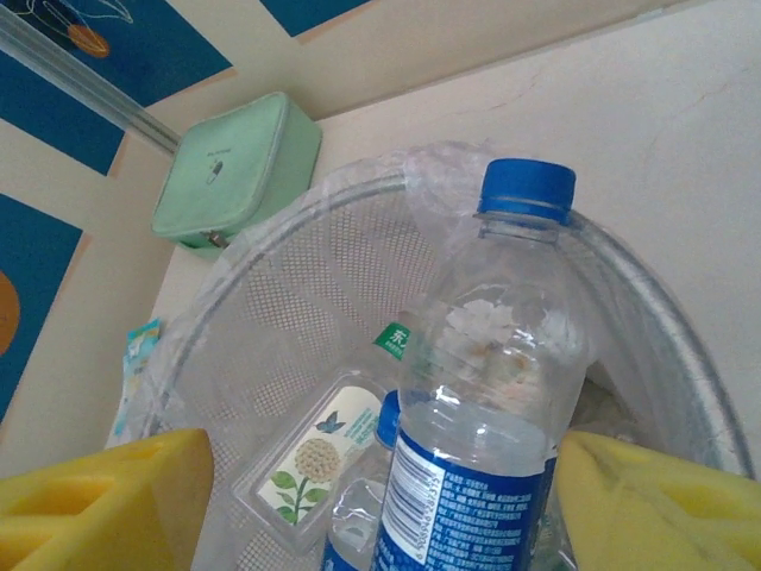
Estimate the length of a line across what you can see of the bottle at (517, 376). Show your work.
Real span ≈ 5.7 cm
Endpoints: (407, 356), (580, 388)
Span in the image = √((580 - 407)² + (388 - 356)²) = 176 px
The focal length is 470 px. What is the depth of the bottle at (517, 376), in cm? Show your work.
Distance from the camera = focal length · real span / span in the image = 470 · 5.7 / 176 = 15.2 cm
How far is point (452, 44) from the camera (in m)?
0.61
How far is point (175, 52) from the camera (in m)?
0.71
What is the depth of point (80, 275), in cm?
78.6
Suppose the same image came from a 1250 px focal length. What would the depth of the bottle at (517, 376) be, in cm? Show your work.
Distance from the camera = focal length · real span / span in the image = 1250 · 5.7 / 176 = 40.5 cm
